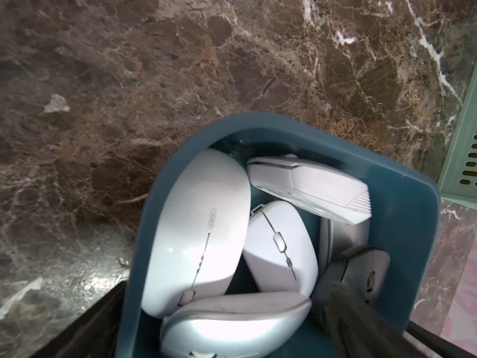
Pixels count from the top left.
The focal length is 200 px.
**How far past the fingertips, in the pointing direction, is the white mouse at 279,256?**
0.041 metres

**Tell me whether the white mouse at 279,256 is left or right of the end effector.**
right

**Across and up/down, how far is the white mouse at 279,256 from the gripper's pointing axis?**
right 0.035 metres / down 0.023 metres

